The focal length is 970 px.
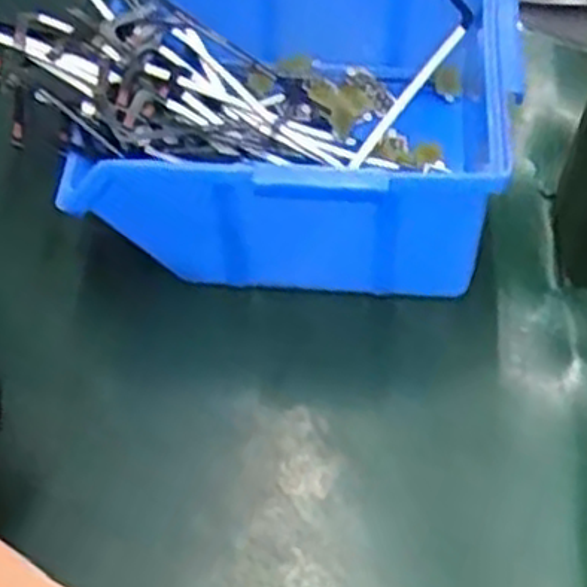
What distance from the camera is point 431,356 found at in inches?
12.56

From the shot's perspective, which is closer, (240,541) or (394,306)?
(240,541)

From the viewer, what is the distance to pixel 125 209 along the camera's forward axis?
0.303 meters

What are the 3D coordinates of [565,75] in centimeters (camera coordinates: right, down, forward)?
(11.4, -9.2, 40.6)

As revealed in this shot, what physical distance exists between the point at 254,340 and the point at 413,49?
14.0 centimetres

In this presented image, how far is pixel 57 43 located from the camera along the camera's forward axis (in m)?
0.329

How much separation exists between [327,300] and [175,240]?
2.19 inches

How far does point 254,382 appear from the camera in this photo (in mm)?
322

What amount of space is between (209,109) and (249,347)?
0.085m

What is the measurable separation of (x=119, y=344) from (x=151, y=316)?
1.5 centimetres

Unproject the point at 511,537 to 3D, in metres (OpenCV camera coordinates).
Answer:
(0.064, 0.072, 0.280)

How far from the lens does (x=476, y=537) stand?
28.2 cm

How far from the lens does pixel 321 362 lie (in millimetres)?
323

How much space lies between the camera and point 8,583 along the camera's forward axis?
0.196 metres

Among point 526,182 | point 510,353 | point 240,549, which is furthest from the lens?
point 526,182

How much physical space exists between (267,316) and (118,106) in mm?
85

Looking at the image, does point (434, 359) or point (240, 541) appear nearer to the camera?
point (240, 541)

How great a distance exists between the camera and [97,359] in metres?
0.323

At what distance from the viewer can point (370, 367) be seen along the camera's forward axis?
32.0 cm

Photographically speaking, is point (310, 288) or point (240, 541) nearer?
point (240, 541)

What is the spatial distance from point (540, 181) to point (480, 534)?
140mm

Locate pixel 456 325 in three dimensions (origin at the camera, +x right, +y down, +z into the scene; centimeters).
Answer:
(5.5, 1.1, 32.3)

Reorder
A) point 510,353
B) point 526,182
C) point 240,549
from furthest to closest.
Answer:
point 526,182 → point 510,353 → point 240,549
